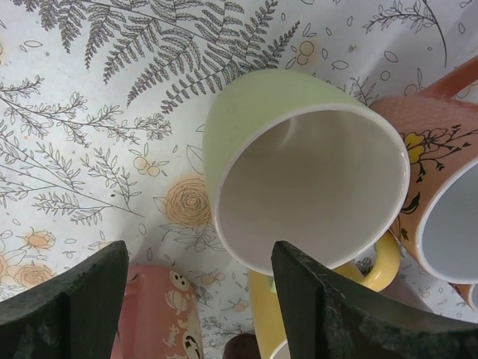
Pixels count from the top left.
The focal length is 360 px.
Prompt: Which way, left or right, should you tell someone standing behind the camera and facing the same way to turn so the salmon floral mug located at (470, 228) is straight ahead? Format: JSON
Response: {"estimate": "right"}

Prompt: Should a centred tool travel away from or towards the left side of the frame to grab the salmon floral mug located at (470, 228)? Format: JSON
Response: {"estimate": "away from"}

